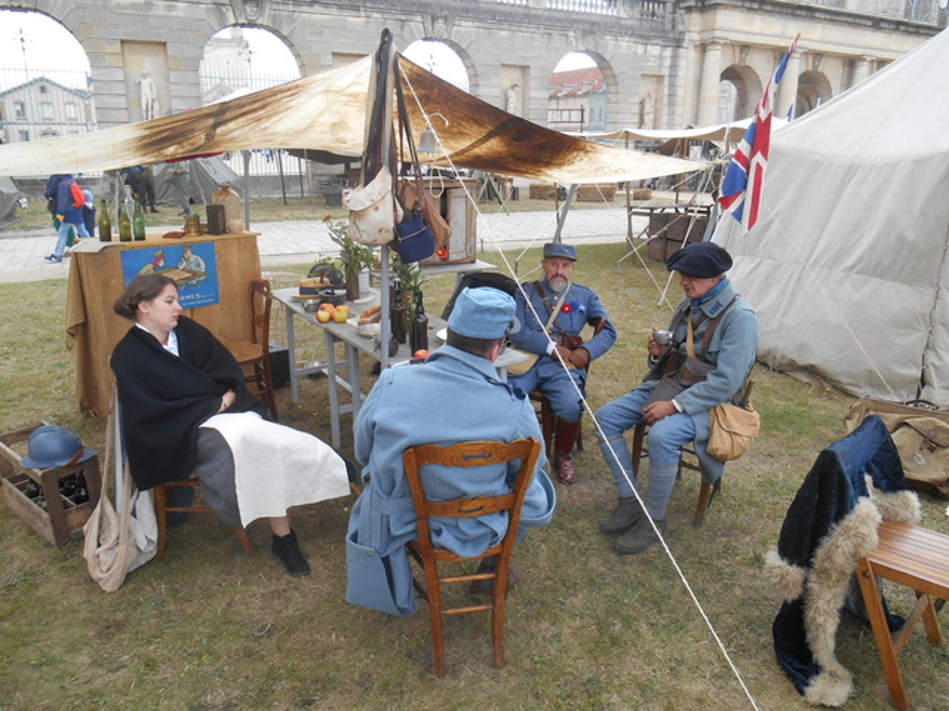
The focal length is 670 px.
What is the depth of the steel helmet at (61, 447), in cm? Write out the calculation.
Opposite edges: (20, 463), (93, 451)
Actual span ≈ 38.8 cm
Apparent span = √((93 - 20)² + (463 - 451)²) = 74 px
Depth = focal length × actual span / apparent span = 670 × 38.8 / 74 = 351.3 cm
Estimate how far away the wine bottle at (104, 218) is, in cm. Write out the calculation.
Opposite edges: (103, 200), (105, 242)
Actual span ≈ 30.4 cm
Apparent span = √((105 - 103)² + (242 - 200)²) = 42 px
Depth = focal length × actual span / apparent span = 670 × 30.4 / 42 = 485.0 cm
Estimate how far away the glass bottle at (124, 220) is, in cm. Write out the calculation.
Opposite edges: (123, 203), (125, 242)
Actual span ≈ 28.7 cm
Apparent span = √((125 - 123)² + (242 - 203)²) = 39 px
Depth = focal length × actual span / apparent span = 670 × 28.7 / 39 = 493.1 cm
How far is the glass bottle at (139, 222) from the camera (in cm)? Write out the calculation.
Opposite edges: (137, 200), (139, 241)
Actual span ≈ 29.8 cm
Apparent span = √((139 - 137)² + (241 - 200)²) = 41 px
Depth = focal length × actual span / apparent span = 670 × 29.8 / 41 = 487.0 cm
